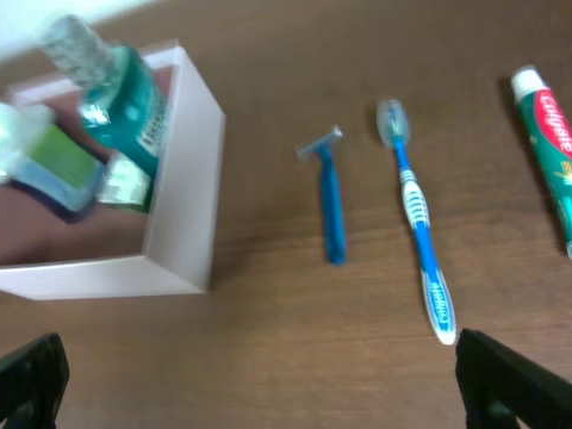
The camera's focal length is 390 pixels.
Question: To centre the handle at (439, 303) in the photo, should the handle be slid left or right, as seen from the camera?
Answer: left

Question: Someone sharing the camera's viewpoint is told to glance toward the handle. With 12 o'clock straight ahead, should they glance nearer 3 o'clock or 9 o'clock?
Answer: 3 o'clock

